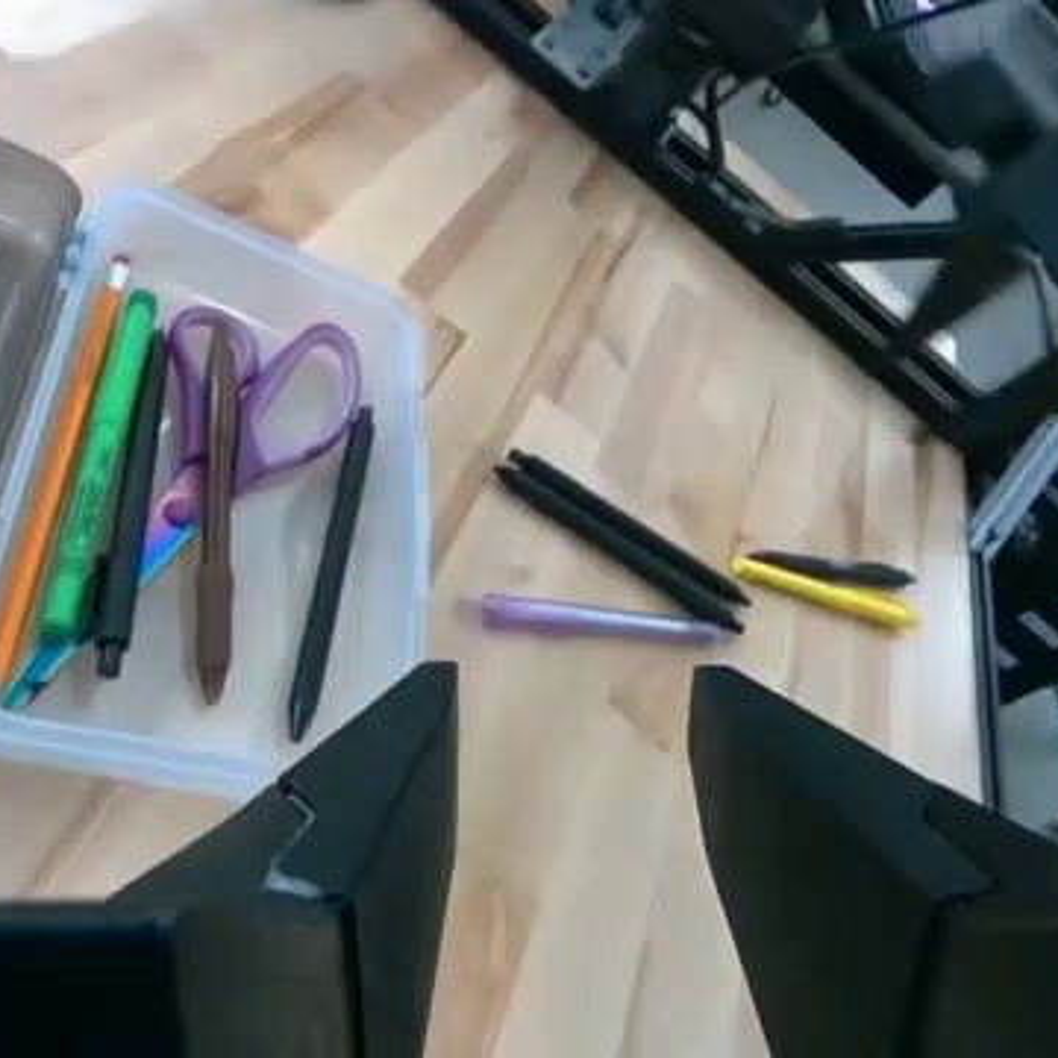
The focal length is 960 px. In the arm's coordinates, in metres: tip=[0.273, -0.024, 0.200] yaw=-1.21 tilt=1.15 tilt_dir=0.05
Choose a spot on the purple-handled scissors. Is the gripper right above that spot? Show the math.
Purple-handled scissors: at (263, 383)
Where the gripper would land: (75, 1053)
Error right in the picture ≈ 0.000 m
Error up in the picture ≈ 0.230 m
Picture right, in the arm's axes = (cos(yaw), sin(yaw)) = (cos(-1.21), sin(-1.21)) = (0.353, -0.936)
Picture up, in the arm's axes = (-sin(yaw), cos(yaw)) = (0.936, 0.353)
Move = error right × picture right + error up × picture up = 0.000 × (0.353, -0.936) + 0.230 × (0.936, 0.353) = (0.215, 0.081) m
New position = tip + move = (0.273, -0.024) + (0.215, 0.081) = (0.488, 0.057) m
Length of the move = √(0.215² + 0.081²) = 0.230 m
Lined up (within 0.02 m)? 0.230 ≥ 0.02, so no
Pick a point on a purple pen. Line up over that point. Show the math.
Purple pen: at (603, 615)
Where the gripper would land: (75, 1053)
Error right in the picture ≈ 0.171 m
Error up in the picture ≈ 0.192 m
Picture right, in the arm's axes = (cos(yaw), sin(yaw)) = (cos(-1.21), sin(-1.21)) = (0.353, -0.936)
Picture up, in the arm's axes = (-sin(yaw), cos(yaw)) = (0.936, 0.353)
Move = error right × picture right + error up × picture up = 0.171 × (0.353, -0.936) + 0.192 × (0.936, 0.353) = (0.240, -0.092) m
New position = tip + move = (0.273, -0.024) + (0.240, -0.092) = (0.513, -0.116) m
Length of the move = √(0.240² + (-0.092)²) = 0.257 m
Already lined up (within 0.02 m)? 0.257 ≥ 0.02, so no
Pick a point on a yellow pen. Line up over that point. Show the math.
Yellow pen: at (847, 601)
Where the gripper would land: (75, 1053)
Error right in the picture ≈ 0.331 m
Error up in the picture ≈ 0.254 m
Picture right, in the arm's axes = (cos(yaw), sin(yaw)) = (cos(-1.21), sin(-1.21)) = (0.353, -0.936)
Picture up, in the arm's axes = (-sin(yaw), cos(yaw)) = (0.936, 0.353)
Move = error right × picture right + error up × picture up = 0.331 × (0.353, -0.936) + 0.254 × (0.936, 0.353) = (0.355, -0.220) m
New position = tip + move = (0.273, -0.024) + (0.355, -0.220) = (0.628, -0.244) m
Length of the move = √(0.355² + (-0.220)²) = 0.418 m
Already lined up (within 0.02 m)? 0.418 ≥ 0.02, so no
